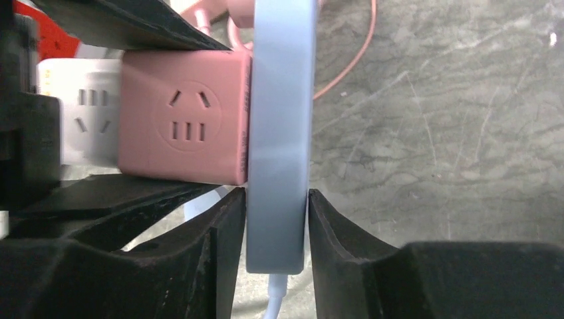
[request] When the flat blue plug is pulled away from the pink cube socket, which side of the flat blue plug goes first, left or right?
[reply] right
[request] Relative to the pink cube socket, is steering to the right a move toward or away from it?
[reply] away from
